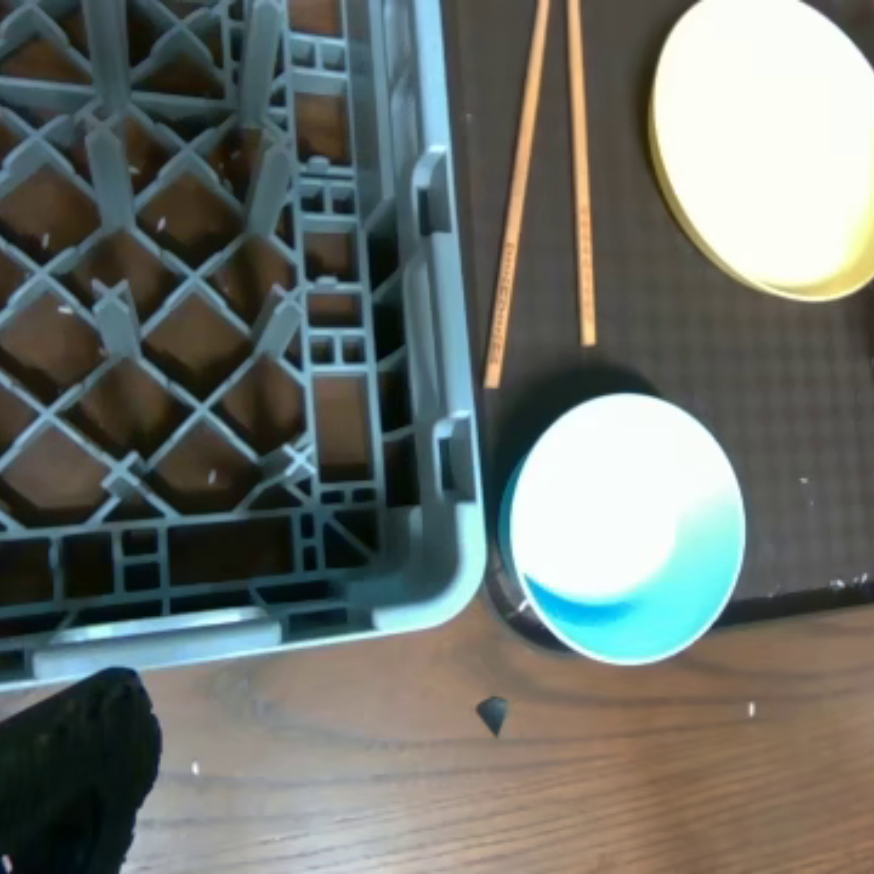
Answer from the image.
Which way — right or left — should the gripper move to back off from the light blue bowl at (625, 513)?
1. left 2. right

1

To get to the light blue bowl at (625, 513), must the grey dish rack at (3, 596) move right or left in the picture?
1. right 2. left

1

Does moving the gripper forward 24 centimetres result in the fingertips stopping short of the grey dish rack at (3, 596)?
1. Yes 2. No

2

